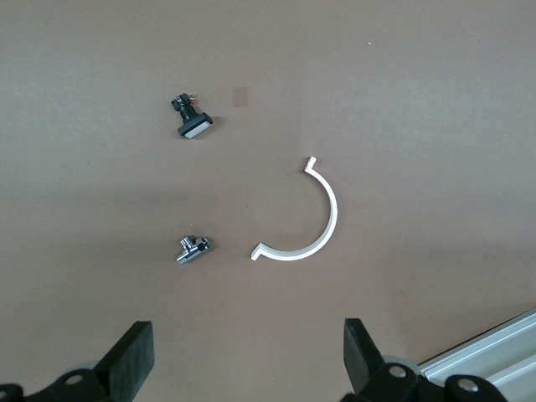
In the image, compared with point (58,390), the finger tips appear higher.
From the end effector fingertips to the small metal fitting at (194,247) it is 38.8 centimeters.
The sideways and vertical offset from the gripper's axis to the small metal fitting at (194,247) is 11.5 centimeters left and 4.1 centimeters down.
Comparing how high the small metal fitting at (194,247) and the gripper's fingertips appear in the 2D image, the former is higher.
